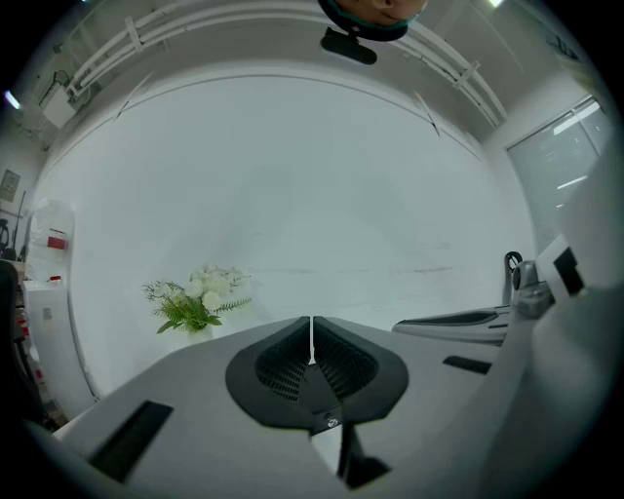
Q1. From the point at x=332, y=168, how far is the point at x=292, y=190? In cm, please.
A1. 16.6

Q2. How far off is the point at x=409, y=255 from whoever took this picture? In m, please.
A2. 0.466

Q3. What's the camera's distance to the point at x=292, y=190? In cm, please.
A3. 42.1

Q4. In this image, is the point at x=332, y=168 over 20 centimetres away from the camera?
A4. yes

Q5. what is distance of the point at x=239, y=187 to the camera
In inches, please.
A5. 15.5

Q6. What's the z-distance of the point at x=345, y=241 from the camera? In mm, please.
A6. 428

